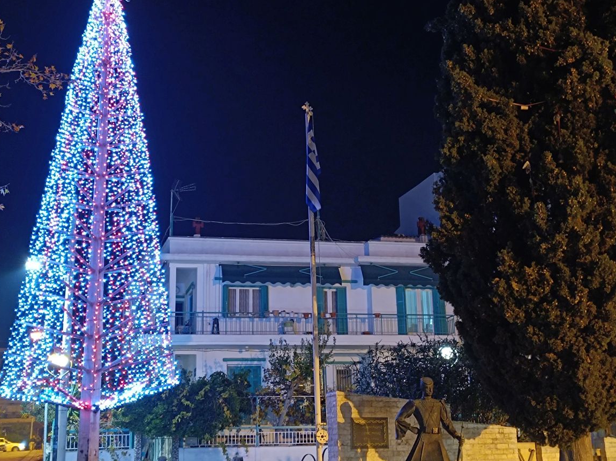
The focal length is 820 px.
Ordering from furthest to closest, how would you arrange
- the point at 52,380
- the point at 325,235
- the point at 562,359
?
the point at 325,235 → the point at 52,380 → the point at 562,359

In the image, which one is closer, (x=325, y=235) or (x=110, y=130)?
(x=110, y=130)

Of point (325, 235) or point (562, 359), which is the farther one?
point (325, 235)

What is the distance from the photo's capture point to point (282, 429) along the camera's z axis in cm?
2219

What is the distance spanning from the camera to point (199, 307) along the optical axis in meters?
29.2

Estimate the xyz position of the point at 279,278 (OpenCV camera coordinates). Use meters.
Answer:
(-0.99, 1.71, 29.04)

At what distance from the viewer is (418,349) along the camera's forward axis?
2204 cm

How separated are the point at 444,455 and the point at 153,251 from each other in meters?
10.2

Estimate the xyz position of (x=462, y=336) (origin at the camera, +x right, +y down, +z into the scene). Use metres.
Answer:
(2.47, 1.69, 13.06)

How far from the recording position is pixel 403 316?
30666 millimetres

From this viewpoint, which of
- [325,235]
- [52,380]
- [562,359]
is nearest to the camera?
[562,359]

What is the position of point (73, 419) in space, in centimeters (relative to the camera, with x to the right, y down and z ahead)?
(-670, 540, 2386)

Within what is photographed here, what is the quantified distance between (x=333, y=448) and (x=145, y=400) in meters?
9.49

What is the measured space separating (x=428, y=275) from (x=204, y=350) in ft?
28.6

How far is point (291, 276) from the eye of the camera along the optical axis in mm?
29163

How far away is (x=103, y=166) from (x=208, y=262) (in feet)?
33.4

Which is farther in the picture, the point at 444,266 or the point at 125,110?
the point at 125,110

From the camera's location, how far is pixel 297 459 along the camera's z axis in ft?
71.7

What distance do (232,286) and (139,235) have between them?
1007 cm

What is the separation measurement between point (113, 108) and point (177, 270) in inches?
446

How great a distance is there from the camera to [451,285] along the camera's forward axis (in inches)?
510

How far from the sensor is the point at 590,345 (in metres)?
11.3

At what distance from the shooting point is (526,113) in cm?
1240
